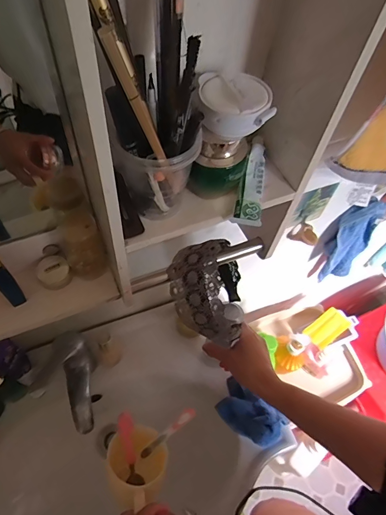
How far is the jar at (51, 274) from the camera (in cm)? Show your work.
Edge pixels: (35, 274), (72, 274)
True size ~ 4.5 cm
Size in the image = 72 - 35 = 37 px
Focal length ~ 350 px
Distance from the camera = focal length * true size / size in the image = 350 * 4.5 / 37 = 42.6 cm
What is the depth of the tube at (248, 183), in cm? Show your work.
Edge pixels: (254, 139), (247, 225)
True size ~ 8.5 cm
Size in the image = sqrt((254 - 247)**2 + (225 - 139)**2) = 86 px
Distance from the camera = focal length * true size / size in the image = 350 * 8.5 / 86 = 34.6 cm
